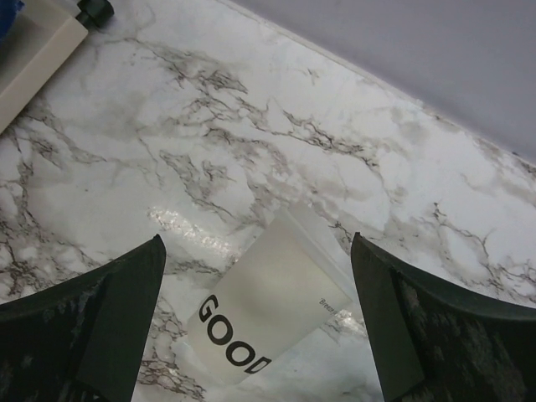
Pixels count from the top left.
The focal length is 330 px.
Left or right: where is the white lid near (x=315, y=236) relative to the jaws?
right
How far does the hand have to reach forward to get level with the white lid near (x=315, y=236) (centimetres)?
3.9
